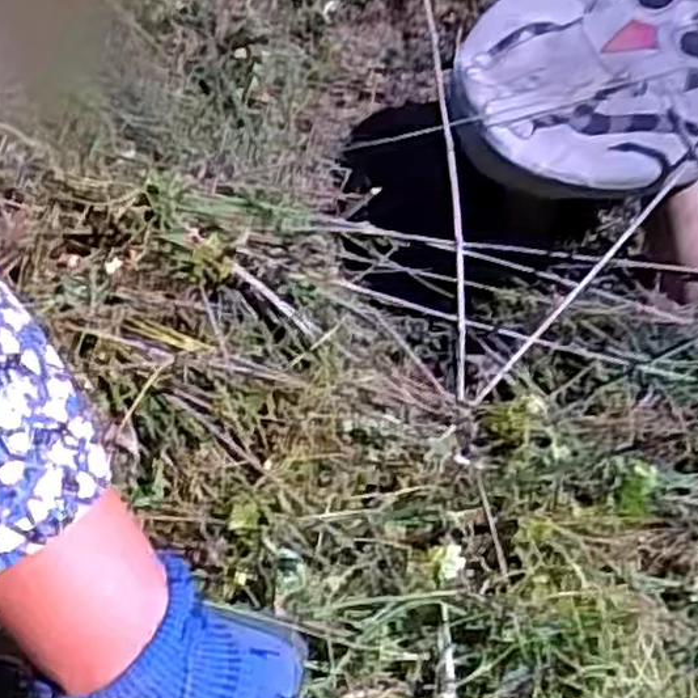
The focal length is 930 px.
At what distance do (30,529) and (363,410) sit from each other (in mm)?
246

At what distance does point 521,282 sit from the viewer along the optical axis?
72.5 centimetres

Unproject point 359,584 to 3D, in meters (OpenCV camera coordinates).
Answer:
(0.005, 0.117, 0.461)

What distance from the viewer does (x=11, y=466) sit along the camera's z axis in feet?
1.124

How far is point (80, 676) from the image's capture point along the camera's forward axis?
37.1cm

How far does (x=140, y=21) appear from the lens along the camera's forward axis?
978 mm

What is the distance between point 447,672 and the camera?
16.76 inches

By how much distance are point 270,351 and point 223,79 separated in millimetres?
351

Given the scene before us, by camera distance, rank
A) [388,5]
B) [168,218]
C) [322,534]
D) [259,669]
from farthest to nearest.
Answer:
1. [388,5]
2. [168,218]
3. [322,534]
4. [259,669]

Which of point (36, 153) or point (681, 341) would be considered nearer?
point (36, 153)

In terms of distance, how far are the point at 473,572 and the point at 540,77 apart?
1.340 feet

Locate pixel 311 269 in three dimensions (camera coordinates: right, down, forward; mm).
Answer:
(-26, -54, 629)

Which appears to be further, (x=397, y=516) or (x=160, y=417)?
(x=160, y=417)

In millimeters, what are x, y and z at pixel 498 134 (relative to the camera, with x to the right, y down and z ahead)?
(108, -155, 673)

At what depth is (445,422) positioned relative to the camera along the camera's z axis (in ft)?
1.808

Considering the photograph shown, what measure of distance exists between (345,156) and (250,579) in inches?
16.45

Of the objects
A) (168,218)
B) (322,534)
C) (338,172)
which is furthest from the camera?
(338,172)

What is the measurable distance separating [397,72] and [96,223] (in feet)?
1.558

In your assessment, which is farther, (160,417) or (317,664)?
(160,417)

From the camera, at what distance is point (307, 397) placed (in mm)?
556

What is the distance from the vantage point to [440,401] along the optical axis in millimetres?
554

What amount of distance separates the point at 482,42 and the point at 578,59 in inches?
3.11

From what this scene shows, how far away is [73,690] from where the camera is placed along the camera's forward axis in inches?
14.60
